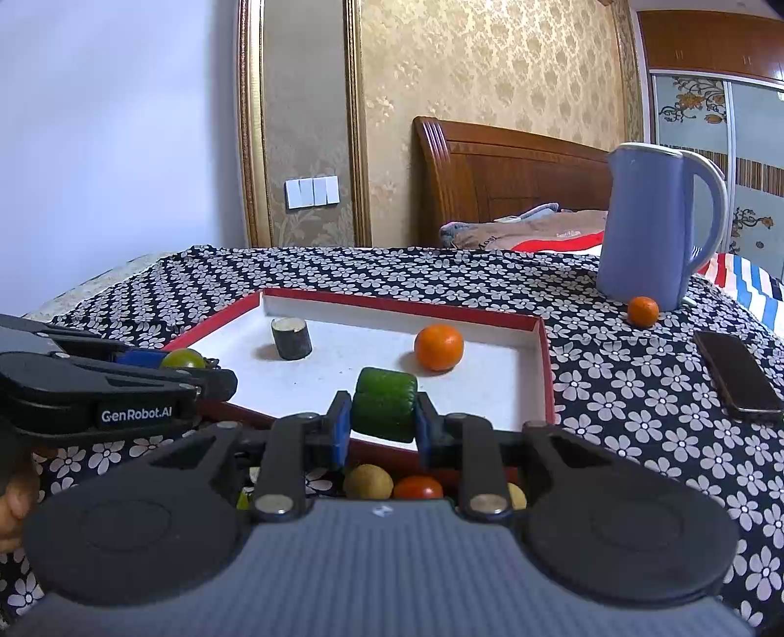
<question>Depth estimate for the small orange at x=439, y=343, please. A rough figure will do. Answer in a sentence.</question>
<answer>I'd estimate 303 mm.</answer>
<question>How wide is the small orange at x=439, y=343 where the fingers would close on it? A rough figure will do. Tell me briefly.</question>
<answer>Approximately 42 mm.</answer>
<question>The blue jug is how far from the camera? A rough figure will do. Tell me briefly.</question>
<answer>Roughly 409 mm.</answer>
